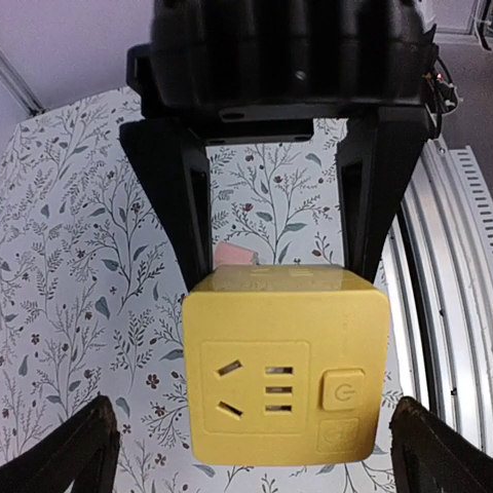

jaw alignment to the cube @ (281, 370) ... right 0.8 cm and up 1.4 cm
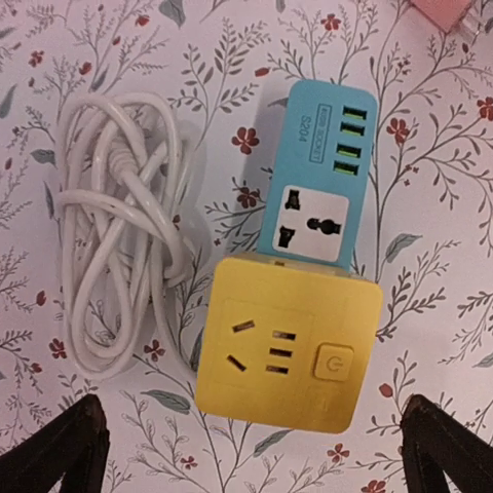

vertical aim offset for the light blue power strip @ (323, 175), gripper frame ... up 4.4 cm
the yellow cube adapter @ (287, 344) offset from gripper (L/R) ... right 1.1 cm
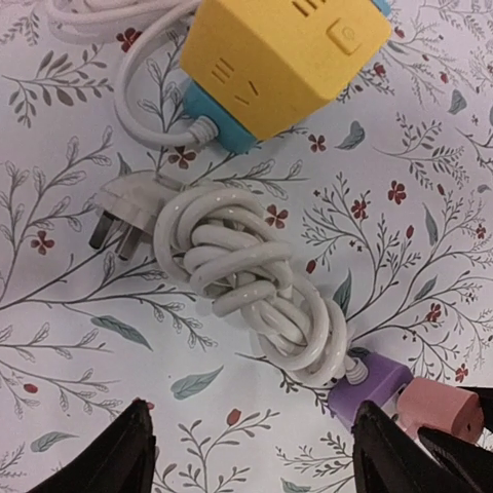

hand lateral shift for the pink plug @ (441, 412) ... right 9.8 cm
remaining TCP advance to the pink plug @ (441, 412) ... 3.7 cm
